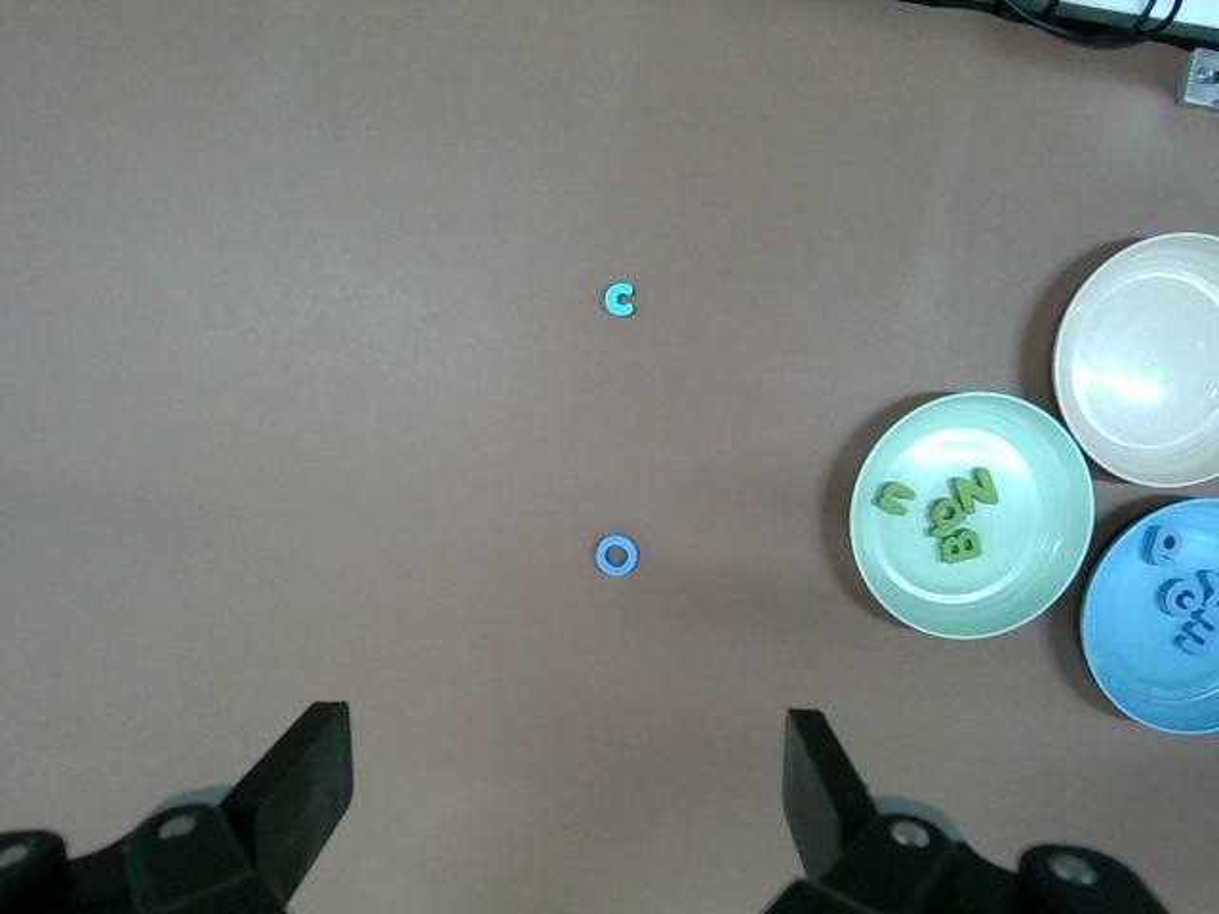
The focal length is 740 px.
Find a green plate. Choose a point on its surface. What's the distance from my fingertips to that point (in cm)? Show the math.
Where the fingertips would meet: pixel (569, 744), depth ~ 16.4 cm
Green plate: pixel (972, 503), depth ~ 59.3 cm
Forward = object depth - fingertip depth = 59.3 - 16.4 = 42.9 cm
Right of the fingertips ~ 29.8 cm
Down from the fingertips ~ -3.1 cm
Total distance = sqrt(forward**2 + right**2 + down**2) = sqrt(42.9**2 + 29.8**2 + (-3.1)**2) = 52.3 cm
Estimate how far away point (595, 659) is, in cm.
60.4
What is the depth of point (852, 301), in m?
0.582
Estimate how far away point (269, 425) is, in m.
0.576
